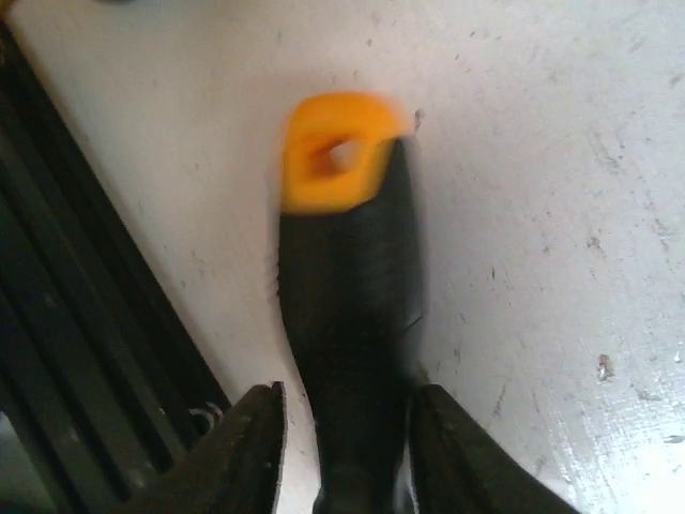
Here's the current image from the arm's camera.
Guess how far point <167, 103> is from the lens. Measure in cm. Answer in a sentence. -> It's about 10.9 cm away.
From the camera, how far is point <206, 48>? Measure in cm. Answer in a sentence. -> I'd estimate 10.3 cm.
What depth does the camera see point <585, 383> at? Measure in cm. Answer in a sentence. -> Its depth is about 8.4 cm.
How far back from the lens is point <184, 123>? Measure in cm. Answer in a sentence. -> I'd say 10.8 cm.
